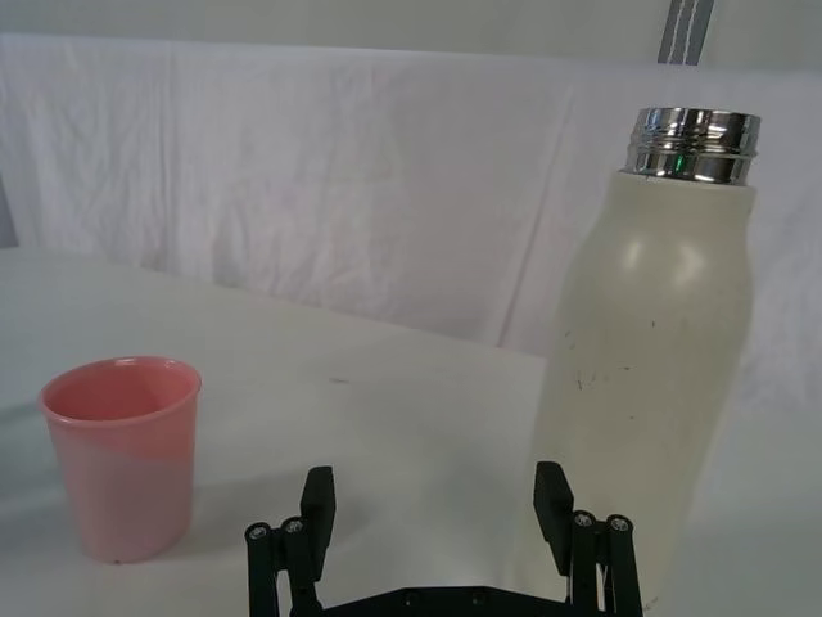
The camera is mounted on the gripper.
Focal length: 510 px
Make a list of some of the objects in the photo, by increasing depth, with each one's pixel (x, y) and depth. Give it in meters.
1. cream metal bottle: [650, 324], 0.164 m
2. pink plastic cup: [122, 429], 0.216 m
3. white cloth: [451, 194], 0.603 m

